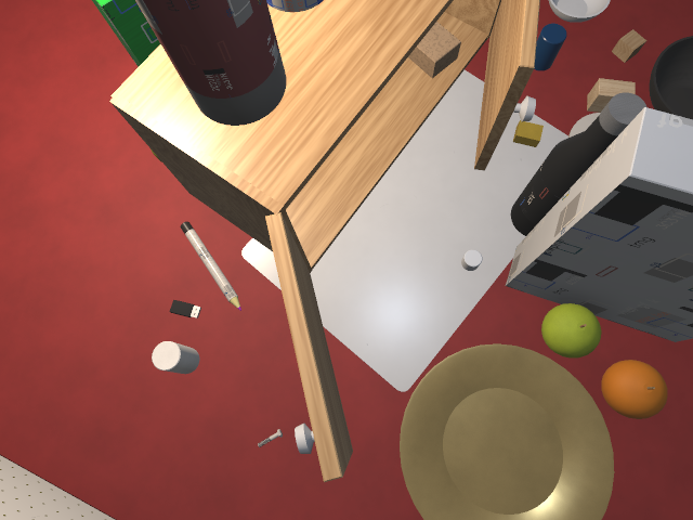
[request] Distance of pixel <629, 213> from the lens? Reply in plain English.
[reply] Estimated at 34.0 centimeters.
[request] Distance of the cylinder at <174, 358> from the lens? Reply in plain English.
[reply] Estimated at 51.7 centimeters.
[request] Distance of the bottle at <572, 161> from the lens? Reply in plain English.
[reply] Estimated at 44.8 centimeters.
[request] Distance of the marker at <210, 264> from the lens? Reply in plain English.
[reply] Estimated at 59.7 centimeters.
[request] Distance of pixel <674, 171> from the lens? Reply in plain English.
[reply] Estimated at 29.9 centimeters.
[request] Distance of pixel <527, 491> from the lens? Reply in plain English.
[reply] Estimated at 51.3 centimeters.
